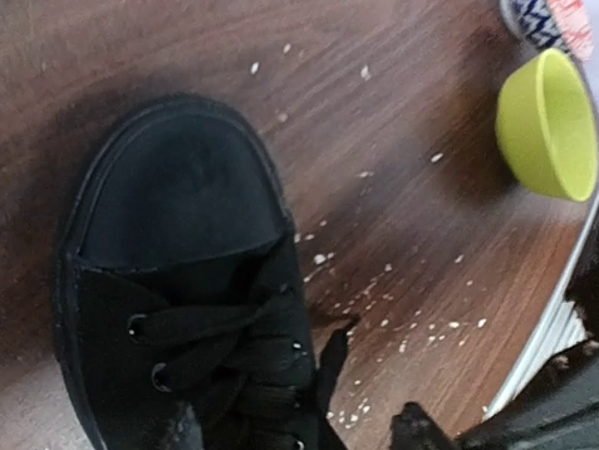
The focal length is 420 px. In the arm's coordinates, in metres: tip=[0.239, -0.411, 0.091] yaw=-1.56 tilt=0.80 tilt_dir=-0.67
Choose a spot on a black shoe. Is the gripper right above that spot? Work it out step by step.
Black shoe: pixel (178, 302)
Where the gripper would land: (249, 398)
Gap right in the image ~ -0.019 m
Gap up in the image ~ 0.028 m
Image right, in the arm's axes = (cos(yaw), sin(yaw)) = (cos(-1.56), sin(-1.56)) = (0.011, -1.000)
Image up, in the arm's axes = (-sin(yaw), cos(yaw)) = (1.000, 0.011)
Move = gap right * image right + gap up * image up = -0.019 * (0.011, -1.000) + 0.028 * (1.000, 0.011) = (0.028, 0.019) m
Target = tip + move = (0.239, -0.411) + (0.028, 0.019) = (0.267, -0.392) m
Length of the move = sqrt(0.028**2 + 0.019**2) = 0.034 m
Lined up (within 0.02 m)? 0.034 >= 0.02, so no
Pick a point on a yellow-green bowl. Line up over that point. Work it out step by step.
Yellow-green bowl: pixel (528, 97)
Where the gripper would land: (249, 398)
Gap right in the image ~ 0.192 m
Gap up in the image ~ 0.145 m
Image right, in the arm's axes = (cos(yaw), sin(yaw)) = (cos(-1.56), sin(-1.56)) = (0.011, -1.000)
Image up, in the arm's axes = (-sin(yaw), cos(yaw)) = (1.000, 0.011)
Move = gap right * image right + gap up * image up = 0.192 * (0.011, -1.000) + 0.145 * (1.000, 0.011) = (0.147, -0.190) m
Target = tip + move = (0.239, -0.411) + (0.147, -0.190) = (0.386, -0.601) m
Length of the move = sqrt(0.147**2 + (-0.190)**2) = 0.240 m
Lined up already (within 0.02 m)? 0.240 >= 0.02, so no
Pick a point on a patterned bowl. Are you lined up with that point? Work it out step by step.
Patterned bowl: pixel (541, 6)
Where the gripper would land: (249, 398)
Gap right in the image ~ 0.228 m
Gap up in the image ~ 0.230 m
Image right, in the arm's axes = (cos(yaw), sin(yaw)) = (cos(-1.56), sin(-1.56)) = (0.011, -1.000)
Image up, in the arm's axes = (-sin(yaw), cos(yaw)) = (1.000, 0.011)
Move = gap right * image right + gap up * image up = 0.228 * (0.011, -1.000) + 0.230 * (1.000, 0.011) = (0.233, -0.225) m
Target = tip + move = (0.239, -0.411) + (0.233, -0.225) = (0.472, -0.636) m
Length of the move = sqrt(0.233**2 + (-0.225)**2) = 0.324 m
Lined up (within 0.02 m)? 0.324 >= 0.02, so no
